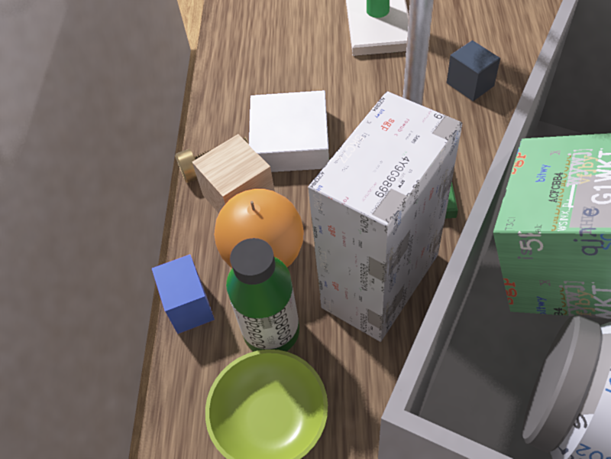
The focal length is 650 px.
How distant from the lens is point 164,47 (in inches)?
63.59

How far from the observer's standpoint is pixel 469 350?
1.707ft

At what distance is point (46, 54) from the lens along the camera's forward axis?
3.162 ft

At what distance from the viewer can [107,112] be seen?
3.957 feet

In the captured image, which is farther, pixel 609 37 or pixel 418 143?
pixel 609 37

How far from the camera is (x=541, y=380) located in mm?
388

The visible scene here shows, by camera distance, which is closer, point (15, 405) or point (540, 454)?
point (540, 454)

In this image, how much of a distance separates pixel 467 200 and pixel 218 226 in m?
0.231

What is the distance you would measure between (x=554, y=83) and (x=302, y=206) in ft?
0.852

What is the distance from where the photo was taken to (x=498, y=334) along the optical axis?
0.526 m

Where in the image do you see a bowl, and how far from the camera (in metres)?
(266, 407), 0.505 metres

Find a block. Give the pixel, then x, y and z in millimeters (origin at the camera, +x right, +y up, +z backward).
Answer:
[182,294], at (-98, -52, -522)

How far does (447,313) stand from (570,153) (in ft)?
0.403

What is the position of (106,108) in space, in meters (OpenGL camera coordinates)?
(-0.366, 0.223, -1.203)

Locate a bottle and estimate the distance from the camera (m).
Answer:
(262, 297), 0.460 m

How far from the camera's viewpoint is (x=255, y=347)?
0.524 meters

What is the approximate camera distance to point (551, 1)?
2.463ft

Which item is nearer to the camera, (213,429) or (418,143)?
(418,143)

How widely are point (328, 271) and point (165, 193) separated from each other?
3.767ft

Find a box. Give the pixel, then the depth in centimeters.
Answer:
(383, 211), 39.9 centimeters

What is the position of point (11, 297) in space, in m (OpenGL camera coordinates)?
(-0.378, -0.087, -0.842)
